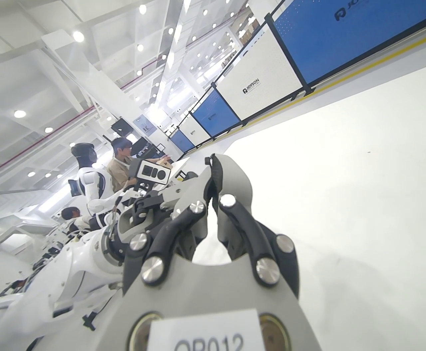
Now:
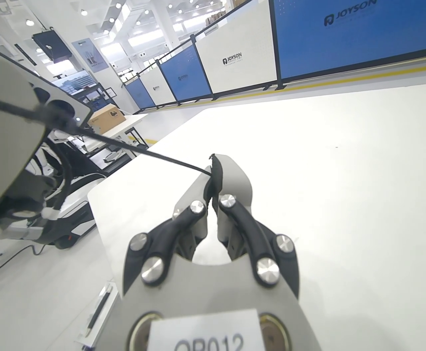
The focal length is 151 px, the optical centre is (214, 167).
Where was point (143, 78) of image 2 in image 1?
[182, 128]
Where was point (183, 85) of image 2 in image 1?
[214, 122]
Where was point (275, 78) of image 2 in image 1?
[299, 86]
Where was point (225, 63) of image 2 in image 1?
[245, 92]
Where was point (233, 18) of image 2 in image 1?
[244, 54]
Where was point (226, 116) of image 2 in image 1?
[252, 144]
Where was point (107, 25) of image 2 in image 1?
[152, 99]
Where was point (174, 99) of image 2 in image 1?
[209, 136]
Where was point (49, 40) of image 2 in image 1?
[119, 125]
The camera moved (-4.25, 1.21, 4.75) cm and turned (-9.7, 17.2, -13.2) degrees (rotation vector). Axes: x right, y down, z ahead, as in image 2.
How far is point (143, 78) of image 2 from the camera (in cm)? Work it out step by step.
In image 1: (182, 128)
Lens distortion: small
Without the rotation = (182, 128) rotated by (9.7, -17.2, 13.2) degrees = (141, 79)
Parallax in x = 141 - 143 = -2 px, too small to triangulate
Depth ≈ 376.6 cm
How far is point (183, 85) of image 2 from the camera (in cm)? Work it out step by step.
In image 1: (214, 122)
Lens distortion: small
Without the rotation = (214, 122) rotated by (9.7, -17.2, 13.2) degrees = (181, 86)
Parallax in x = 181 - 183 = -2 px, too small to triangulate
Depth ≈ 329.5 cm
